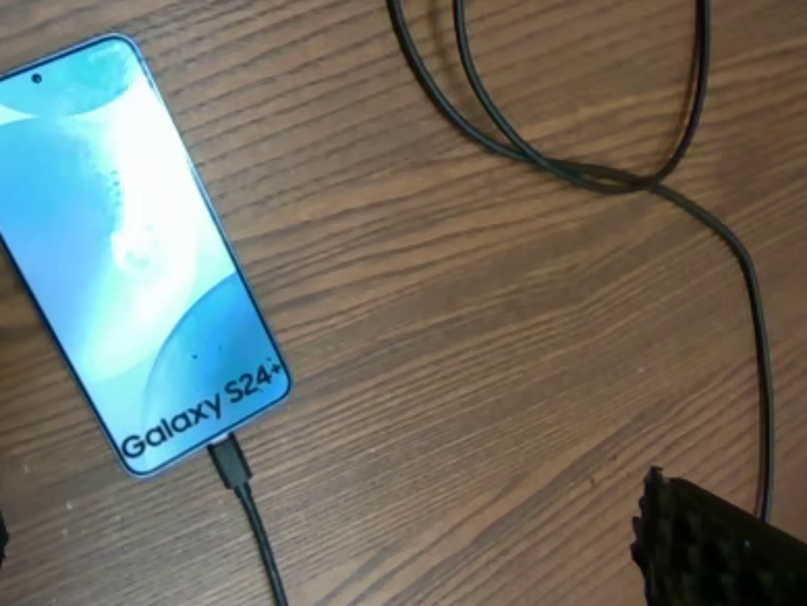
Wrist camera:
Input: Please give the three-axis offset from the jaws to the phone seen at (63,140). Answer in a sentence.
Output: In the end effector's own frame, reaching the phone takes a move of 9.5 centimetres left, 0.6 centimetres up and 16.9 centimetres forward.
